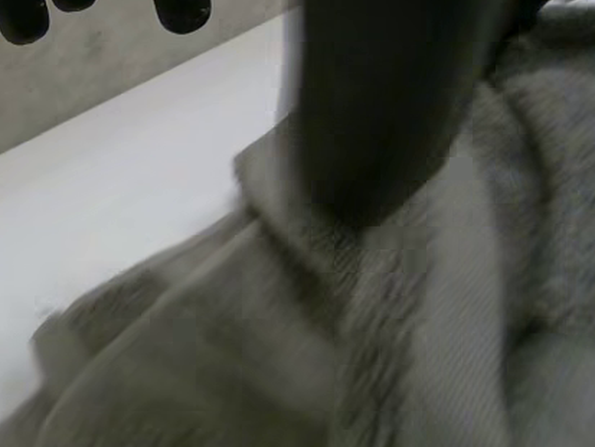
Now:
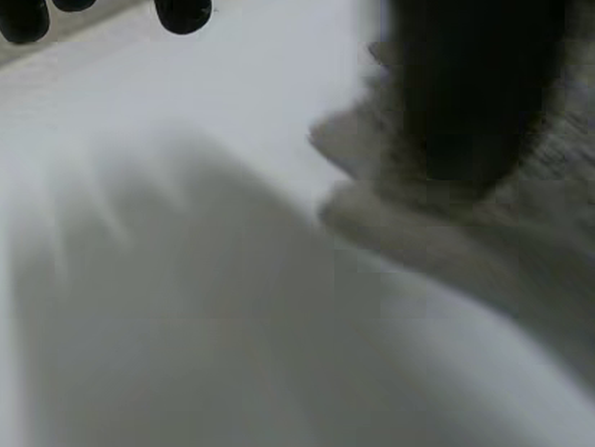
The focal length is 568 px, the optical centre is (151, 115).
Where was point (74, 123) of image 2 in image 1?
out of view
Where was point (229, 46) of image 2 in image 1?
[19, 239]
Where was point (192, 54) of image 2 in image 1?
out of view
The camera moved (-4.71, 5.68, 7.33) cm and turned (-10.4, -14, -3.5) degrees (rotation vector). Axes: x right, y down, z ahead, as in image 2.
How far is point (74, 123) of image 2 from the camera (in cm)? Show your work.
In image 1: out of view, so can't triangulate
Depth: about 35.9 cm
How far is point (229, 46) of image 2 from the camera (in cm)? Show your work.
In image 1: (19, 239)
Lens distortion: small
Without the rotation = (19, 239) rotated by (10.4, 14, 3.5) degrees = (158, 128)
Disparity in y = 128 - 46 = 82 px
Pixels from centre = 128 - 115 = 13 px
Depth = (focal length * move down - pixels from centre * move ahead) / disparity = (568 * 5.68 - 13 * 7.33) / 82 = (3226.24 - 95.29) / 82 = 3130.95 / 82 = 38.2 cm
